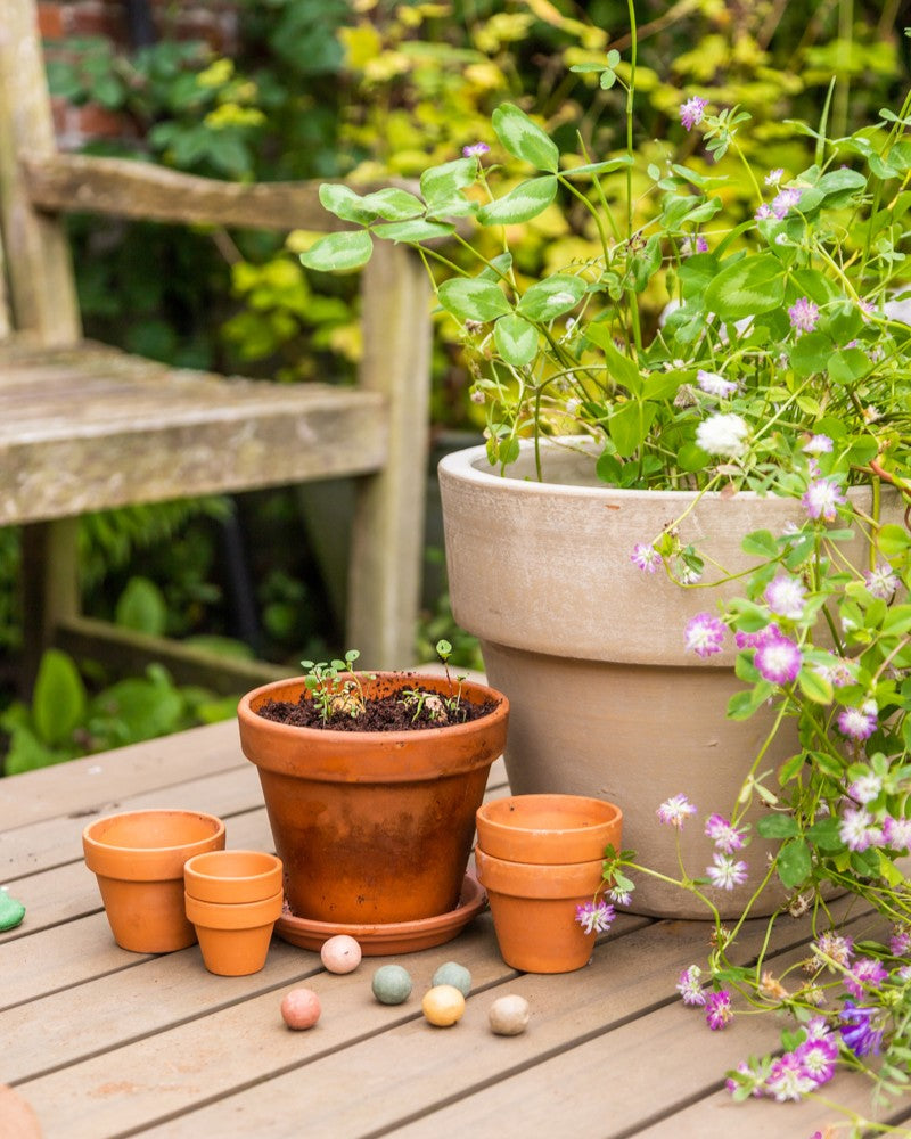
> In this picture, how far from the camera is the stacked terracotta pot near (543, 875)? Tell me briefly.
Around 133 centimeters.
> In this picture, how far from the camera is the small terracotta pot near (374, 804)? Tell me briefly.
Around 136 centimeters.
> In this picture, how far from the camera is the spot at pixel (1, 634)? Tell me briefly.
Around 322 centimeters.
